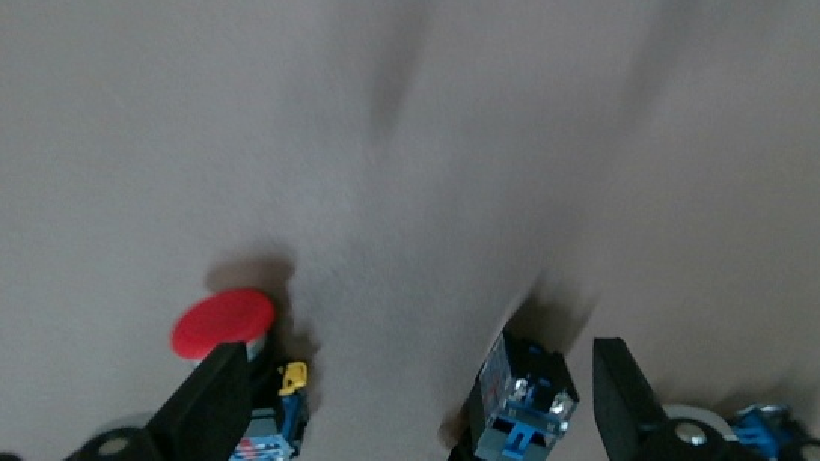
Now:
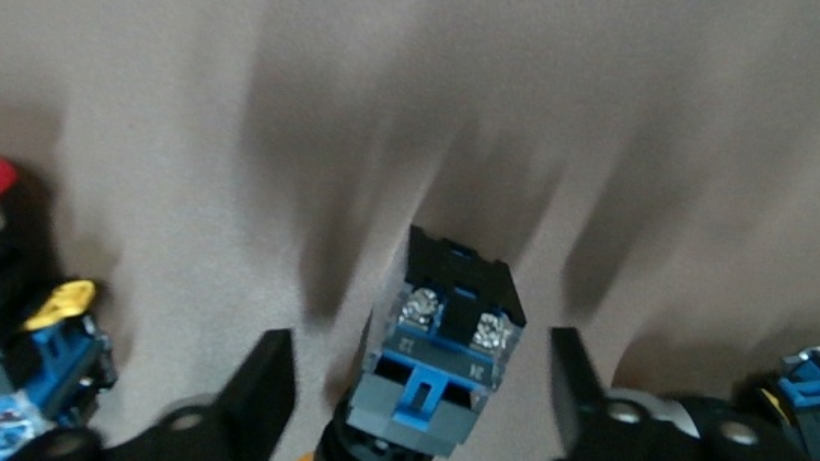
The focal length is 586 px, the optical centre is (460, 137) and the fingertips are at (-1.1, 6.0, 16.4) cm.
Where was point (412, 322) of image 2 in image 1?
[515, 399]
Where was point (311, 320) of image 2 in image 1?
[436, 386]
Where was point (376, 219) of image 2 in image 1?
[480, 329]
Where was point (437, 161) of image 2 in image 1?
[520, 296]
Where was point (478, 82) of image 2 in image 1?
[546, 248]
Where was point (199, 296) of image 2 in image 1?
[368, 370]
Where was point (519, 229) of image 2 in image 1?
[570, 332]
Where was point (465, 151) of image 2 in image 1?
[537, 291]
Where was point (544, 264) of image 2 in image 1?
[586, 351]
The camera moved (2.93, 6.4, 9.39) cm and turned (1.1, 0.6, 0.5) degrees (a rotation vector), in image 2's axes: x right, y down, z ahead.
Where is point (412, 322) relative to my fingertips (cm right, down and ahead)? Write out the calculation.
Match in image 1: (515, 399)
Lens distortion: small
Without the rotation = (515, 399) rotated by (-1.1, -0.6, -0.5) degrees = (512, 412)
Disparity in x = 512 - 412 = 100 px
Pixels from centre = 512 - 460 = 52 px
Depth = (focal length * move right - pixels from centre * move ahead) / disparity = (586 * 2.93 - 52 * 9.39) / 100 = (1716.98 - 488.28) / 100 = 1228.7 / 100 = 12.3 cm
Right of the camera = (x - centre x) * depth / focal length = (412 - 460) * 12.3 / 586 = -1.0 cm
Down from the camera = (y - centre y) * depth / focal length = (322 - 137) * 12.3 / 586 = 3.9 cm
Offset = (right, down, depth) - fingertips = (-1.0, 3.9, 12.3) - (-1.1, 6.0, 16.4) = (0.1, -2.1, -4.1) cm
If I closed now, would that point be between the fingertips? no
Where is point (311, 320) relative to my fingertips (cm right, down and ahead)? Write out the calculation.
Match in image 1: (436, 386)
Lens distortion: small
Without the rotation = (436, 386) rotated by (-1.1, -0.6, -0.5) degrees = (432, 400)
Disparity in x = 432 - 311 = 121 px
Pixels from centre = 432 - 460 = -28 px
Depth = (focal length * move right - pixels from centre * move ahead) / disparity = (586 * 2.93 - (-28) * 9.39) / 121 = (1716.98 - (-262.92)) / 121 = 1979.9 / 121 = 16.4 cm
Right of the camera = (x - centre x) * depth / focal length = (311 - 460) * 16.4 / 586 = -4.2 cm
Down from the camera = (y - centre y) * depth / focal length = (320 - 137) * 16.4 / 586 = 5.1 cm
Offset = (right, down, depth) - fingertips = (-4.2, 5.1, 16.4) - (-1.1, 6.0, 16.4) = (-3.1, -0.9, 0.0) cm
If I closed now, would that point be between the fingertips? maybe
